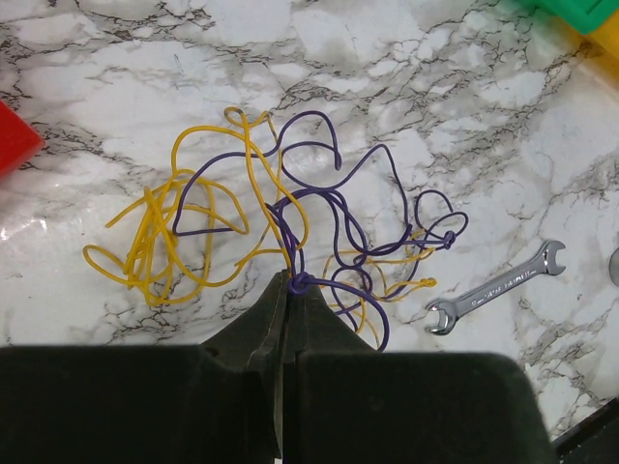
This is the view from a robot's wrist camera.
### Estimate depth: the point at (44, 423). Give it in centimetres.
~3 cm.

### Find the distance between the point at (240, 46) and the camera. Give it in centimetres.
~21 cm.

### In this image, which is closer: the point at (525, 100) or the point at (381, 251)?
The point at (381, 251).

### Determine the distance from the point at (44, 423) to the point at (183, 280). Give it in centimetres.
~18 cm.

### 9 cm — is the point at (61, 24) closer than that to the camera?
No.

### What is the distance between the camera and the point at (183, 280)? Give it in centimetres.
~20 cm.

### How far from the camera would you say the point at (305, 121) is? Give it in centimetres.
~23 cm.

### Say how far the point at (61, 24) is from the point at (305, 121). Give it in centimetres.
~13 cm.

